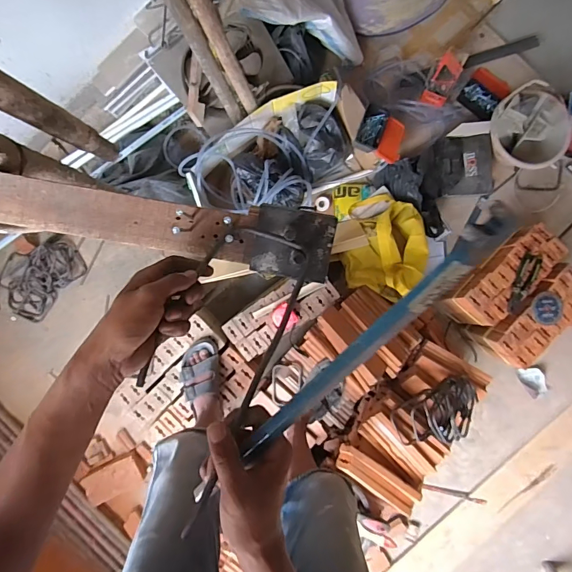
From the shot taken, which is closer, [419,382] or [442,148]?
[419,382]

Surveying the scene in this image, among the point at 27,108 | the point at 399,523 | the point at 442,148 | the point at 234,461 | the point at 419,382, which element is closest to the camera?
the point at 234,461

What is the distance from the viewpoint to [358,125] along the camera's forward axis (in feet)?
3.917

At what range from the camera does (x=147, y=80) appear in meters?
1.245

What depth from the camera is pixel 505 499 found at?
57.35 inches

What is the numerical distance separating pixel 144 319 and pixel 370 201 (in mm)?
1103

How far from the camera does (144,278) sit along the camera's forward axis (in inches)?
15.32

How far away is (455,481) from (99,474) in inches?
48.85

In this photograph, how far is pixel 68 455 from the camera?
0.348 metres

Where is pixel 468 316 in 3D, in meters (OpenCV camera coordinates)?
(0.569, 0.086, 1.240)

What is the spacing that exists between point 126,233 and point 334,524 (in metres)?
0.599

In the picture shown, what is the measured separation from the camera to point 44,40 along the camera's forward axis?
98.8cm

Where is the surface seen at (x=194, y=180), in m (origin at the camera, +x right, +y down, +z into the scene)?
(-0.274, -0.319, 1.122)

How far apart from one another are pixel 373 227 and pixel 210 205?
541mm

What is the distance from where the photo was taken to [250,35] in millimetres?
1143

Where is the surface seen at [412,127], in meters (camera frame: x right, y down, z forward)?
(0.448, -0.566, 1.317)

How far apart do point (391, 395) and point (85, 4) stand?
1.390 meters

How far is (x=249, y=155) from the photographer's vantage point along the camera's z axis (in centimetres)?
115.9

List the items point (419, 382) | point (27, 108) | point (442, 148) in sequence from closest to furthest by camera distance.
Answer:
point (27, 108)
point (419, 382)
point (442, 148)

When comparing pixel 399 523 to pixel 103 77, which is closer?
pixel 103 77

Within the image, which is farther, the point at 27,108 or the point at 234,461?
the point at 27,108

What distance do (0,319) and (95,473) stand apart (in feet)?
2.080

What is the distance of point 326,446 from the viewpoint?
50.10 inches
